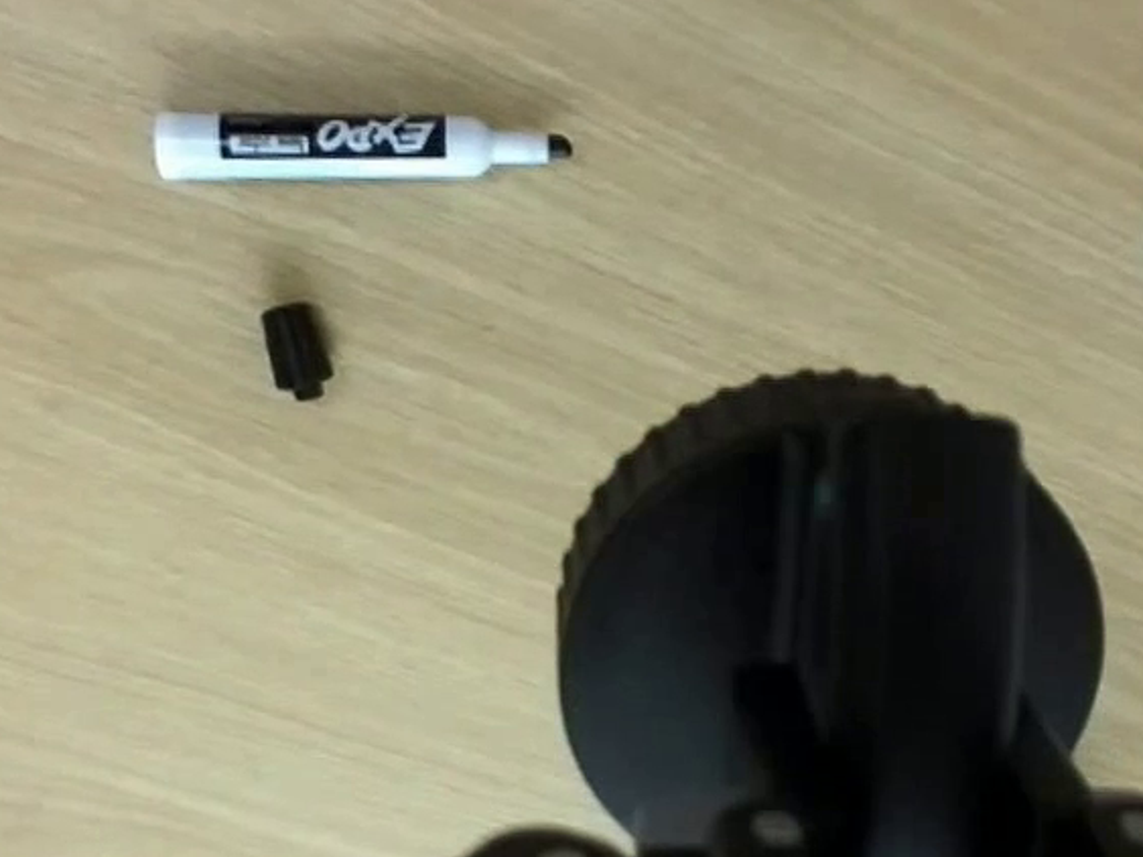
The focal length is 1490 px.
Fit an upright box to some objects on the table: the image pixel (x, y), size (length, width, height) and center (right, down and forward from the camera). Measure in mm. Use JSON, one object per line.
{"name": "white dry-erase marker", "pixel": [220, 145], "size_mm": [116, 19, 18], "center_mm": [-61, -83, 451]}
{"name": "black marker cap", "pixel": [299, 358], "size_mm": [25, 16, 16], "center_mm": [-85, -25, 472]}

